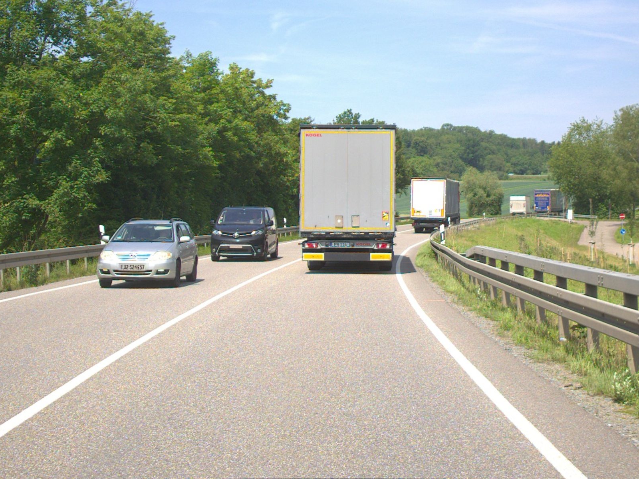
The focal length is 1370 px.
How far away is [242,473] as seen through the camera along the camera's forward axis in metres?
8.32

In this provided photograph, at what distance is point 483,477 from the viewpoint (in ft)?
27.0

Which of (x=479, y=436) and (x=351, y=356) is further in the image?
(x=351, y=356)

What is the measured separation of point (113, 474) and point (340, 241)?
30.3m

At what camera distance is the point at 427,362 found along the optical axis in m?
14.7

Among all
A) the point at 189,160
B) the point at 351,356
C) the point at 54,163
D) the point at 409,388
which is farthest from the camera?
the point at 189,160

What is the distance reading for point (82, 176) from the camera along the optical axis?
53.1 metres

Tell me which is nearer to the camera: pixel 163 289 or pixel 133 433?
pixel 133 433

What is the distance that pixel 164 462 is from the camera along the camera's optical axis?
855 cm

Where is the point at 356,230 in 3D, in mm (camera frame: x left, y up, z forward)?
(-966, 239, 35598)

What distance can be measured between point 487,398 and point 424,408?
858mm

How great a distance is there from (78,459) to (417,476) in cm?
214

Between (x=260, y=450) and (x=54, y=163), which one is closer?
(x=260, y=450)

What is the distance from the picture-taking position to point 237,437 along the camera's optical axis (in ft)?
31.4

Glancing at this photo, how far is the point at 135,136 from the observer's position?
5260 cm

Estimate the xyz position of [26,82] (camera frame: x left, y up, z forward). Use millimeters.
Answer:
(11013, 5880, 51465)

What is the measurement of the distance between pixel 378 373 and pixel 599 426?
12.1 feet

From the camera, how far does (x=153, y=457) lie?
8.80 m

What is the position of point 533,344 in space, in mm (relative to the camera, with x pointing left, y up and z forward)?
(-2583, -1264, 16530)

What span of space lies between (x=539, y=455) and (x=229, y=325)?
10.8 m

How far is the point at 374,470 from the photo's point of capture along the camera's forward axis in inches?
331

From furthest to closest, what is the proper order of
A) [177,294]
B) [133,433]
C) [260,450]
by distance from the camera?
[177,294]
[133,433]
[260,450]

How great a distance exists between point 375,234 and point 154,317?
1511 centimetres
